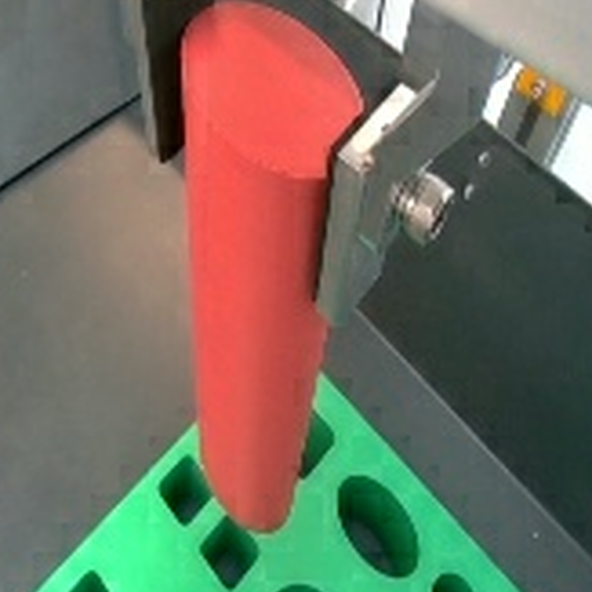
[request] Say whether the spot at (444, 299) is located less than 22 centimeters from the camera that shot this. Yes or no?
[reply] No.
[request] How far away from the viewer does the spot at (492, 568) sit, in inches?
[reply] 13.7 inches.
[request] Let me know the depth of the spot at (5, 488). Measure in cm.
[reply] 36.7 centimeters.
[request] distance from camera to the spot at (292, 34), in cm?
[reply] 14.4 centimeters.
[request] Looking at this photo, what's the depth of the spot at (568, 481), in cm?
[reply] 40.9 centimeters.
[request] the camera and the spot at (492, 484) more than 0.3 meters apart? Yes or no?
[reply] Yes.
